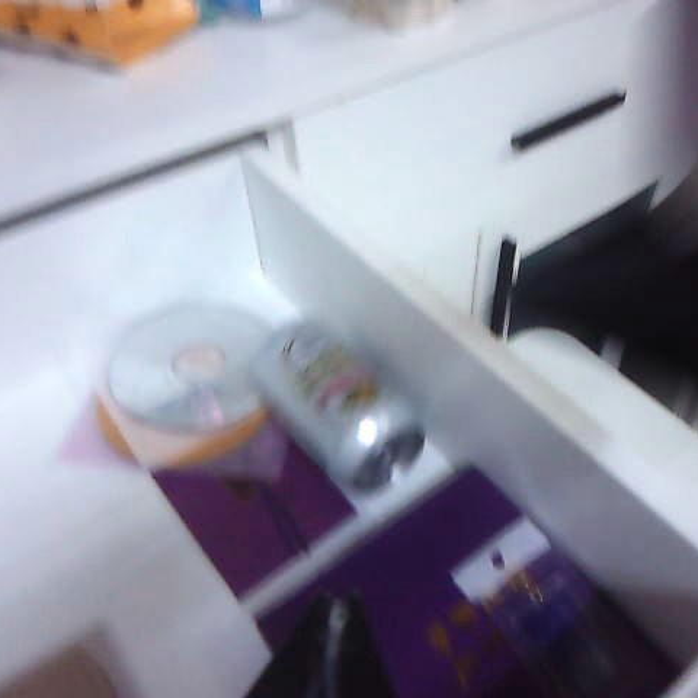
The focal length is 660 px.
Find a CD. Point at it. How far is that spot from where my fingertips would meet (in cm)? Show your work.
Where the fingertips would meet: at (336, 615), depth ~ 9.5 cm
CD: at (176, 374), depth ~ 45.7 cm
Forward = object depth - fingertip depth = 45.7 - 9.5 = 36.2 cm
Right of the fingertips ~ -14.6 cm
Down from the fingertips ~ -2.1 cm
Straight-line distance = sqrt(forward**2 + right**2 + down**2) = sqrt(36.2**2 + (-14.6)**2 + (-2.1)**2) = 39.1 cm
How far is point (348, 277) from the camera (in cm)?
41.1
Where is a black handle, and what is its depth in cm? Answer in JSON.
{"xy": [578, 117], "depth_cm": 64.3}
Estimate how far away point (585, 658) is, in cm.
31.2
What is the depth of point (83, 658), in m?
0.339
